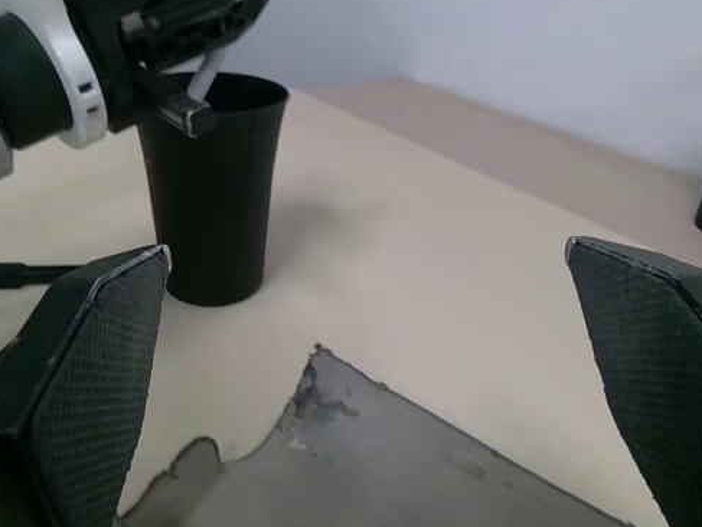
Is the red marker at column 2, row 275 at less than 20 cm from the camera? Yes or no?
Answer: no
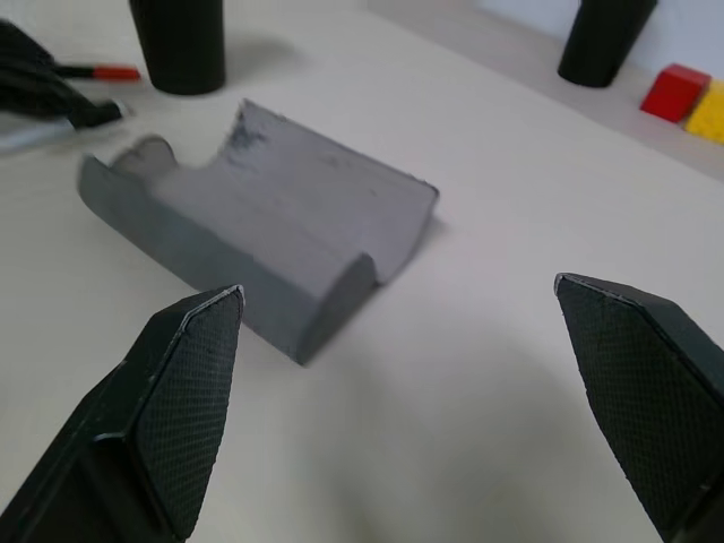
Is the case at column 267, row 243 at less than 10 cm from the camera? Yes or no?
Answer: no
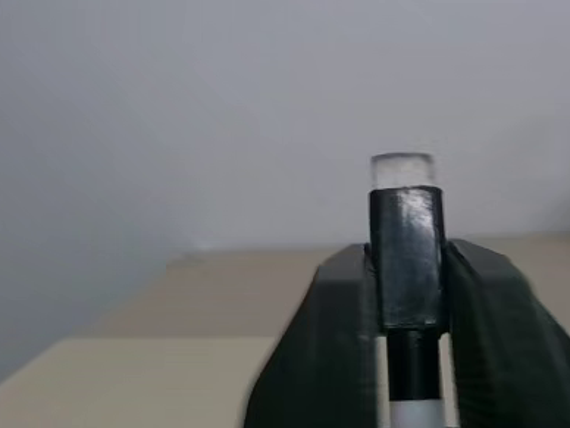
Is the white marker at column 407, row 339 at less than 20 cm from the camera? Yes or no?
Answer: yes
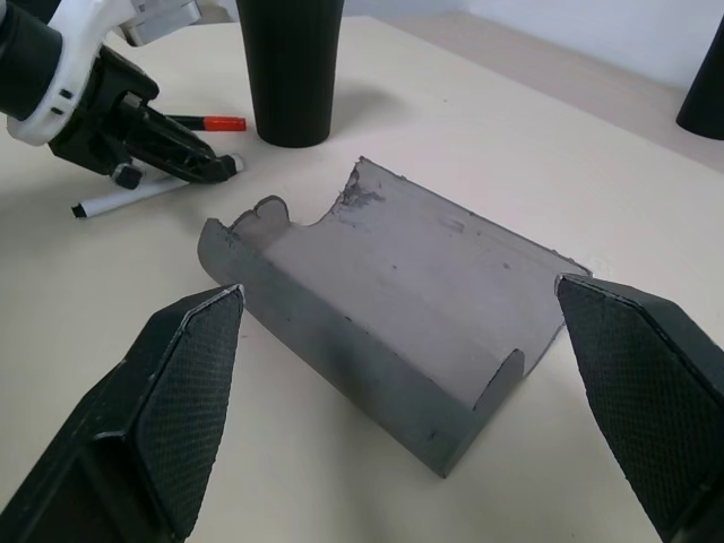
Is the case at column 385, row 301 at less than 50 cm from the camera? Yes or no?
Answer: yes
